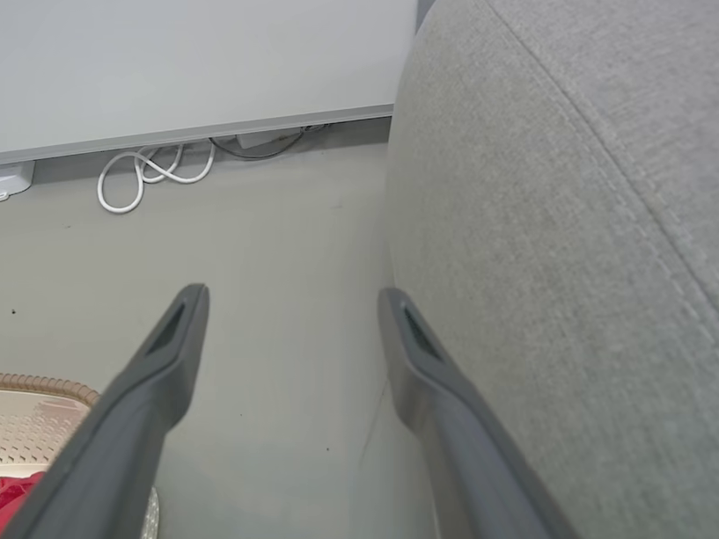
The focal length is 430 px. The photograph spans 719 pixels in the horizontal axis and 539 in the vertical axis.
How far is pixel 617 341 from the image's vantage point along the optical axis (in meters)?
0.127

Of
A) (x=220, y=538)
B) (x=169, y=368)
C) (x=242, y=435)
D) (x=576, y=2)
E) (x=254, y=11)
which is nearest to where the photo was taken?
(x=169, y=368)

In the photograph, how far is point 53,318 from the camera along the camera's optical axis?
49.3 cm

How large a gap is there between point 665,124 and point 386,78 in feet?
1.763

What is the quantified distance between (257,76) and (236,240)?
0.769ft

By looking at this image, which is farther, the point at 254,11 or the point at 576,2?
the point at 254,11

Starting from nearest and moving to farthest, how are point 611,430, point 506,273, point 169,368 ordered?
point 169,368, point 611,430, point 506,273

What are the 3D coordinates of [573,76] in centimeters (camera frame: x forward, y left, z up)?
(18.1, -8.4, 7.7)

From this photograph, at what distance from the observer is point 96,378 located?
0.443 m

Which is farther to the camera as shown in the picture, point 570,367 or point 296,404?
point 296,404

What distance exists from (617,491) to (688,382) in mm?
33

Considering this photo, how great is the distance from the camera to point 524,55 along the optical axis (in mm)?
207

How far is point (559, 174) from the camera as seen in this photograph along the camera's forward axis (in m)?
0.163

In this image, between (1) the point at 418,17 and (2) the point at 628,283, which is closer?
(2) the point at 628,283

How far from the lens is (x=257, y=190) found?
0.655 m

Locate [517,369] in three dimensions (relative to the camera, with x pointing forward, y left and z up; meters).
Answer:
(0.158, -0.055, -0.036)

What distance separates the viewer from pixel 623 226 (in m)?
0.138

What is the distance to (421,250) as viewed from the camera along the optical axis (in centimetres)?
28.0

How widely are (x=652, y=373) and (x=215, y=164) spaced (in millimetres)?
693

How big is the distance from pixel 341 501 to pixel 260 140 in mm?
569

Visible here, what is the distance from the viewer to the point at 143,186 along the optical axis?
657mm

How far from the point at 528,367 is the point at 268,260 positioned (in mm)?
450

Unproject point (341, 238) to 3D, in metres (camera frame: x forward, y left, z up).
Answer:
(0.590, 0.028, 0.042)
